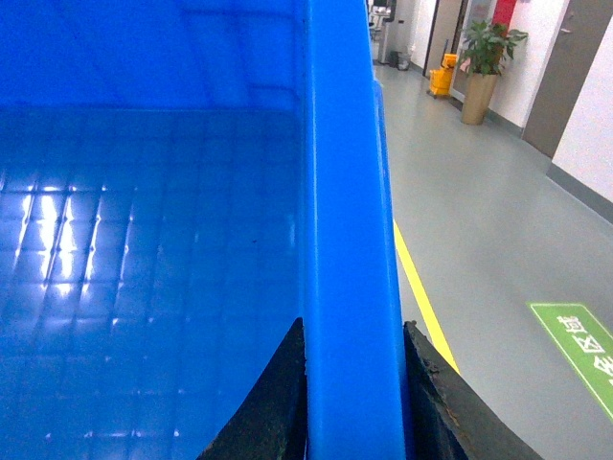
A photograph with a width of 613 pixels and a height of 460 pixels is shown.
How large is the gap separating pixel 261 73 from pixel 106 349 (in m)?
0.19

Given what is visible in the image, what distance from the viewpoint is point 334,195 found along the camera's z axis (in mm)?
81

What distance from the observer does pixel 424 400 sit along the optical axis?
0.227ft

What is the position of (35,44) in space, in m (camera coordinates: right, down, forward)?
(-0.165, -0.115, 0.228)

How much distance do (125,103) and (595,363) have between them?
1.80 meters

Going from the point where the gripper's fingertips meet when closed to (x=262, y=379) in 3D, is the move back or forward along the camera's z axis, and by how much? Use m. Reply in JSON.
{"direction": "back", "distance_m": 0.028}

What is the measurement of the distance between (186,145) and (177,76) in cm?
4.5

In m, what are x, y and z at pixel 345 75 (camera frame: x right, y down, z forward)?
(0.008, -0.039, 0.092)

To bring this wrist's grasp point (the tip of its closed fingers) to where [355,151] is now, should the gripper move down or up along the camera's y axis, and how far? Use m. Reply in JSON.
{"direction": "up", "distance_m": 0.042}

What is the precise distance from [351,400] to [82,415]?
0.20 metres

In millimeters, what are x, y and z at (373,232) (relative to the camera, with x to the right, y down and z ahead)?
(12, -1, 78)

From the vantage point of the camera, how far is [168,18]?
0.684ft

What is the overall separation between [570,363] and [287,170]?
1.65 m

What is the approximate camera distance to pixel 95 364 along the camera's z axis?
21.7 centimetres

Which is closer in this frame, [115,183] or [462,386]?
[462,386]

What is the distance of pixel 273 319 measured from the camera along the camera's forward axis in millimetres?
221

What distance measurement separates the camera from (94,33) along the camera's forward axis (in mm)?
219

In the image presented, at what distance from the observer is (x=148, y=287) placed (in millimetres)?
234

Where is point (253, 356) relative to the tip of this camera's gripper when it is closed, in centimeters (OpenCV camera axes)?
(-4.2, 4.3, 11.1)

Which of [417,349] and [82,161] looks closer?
[417,349]

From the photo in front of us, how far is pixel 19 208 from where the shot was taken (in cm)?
25.1

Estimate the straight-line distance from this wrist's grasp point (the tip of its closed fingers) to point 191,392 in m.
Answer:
0.14

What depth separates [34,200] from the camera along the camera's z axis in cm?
25.5

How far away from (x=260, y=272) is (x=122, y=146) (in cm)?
13.9

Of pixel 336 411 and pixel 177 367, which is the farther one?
pixel 177 367
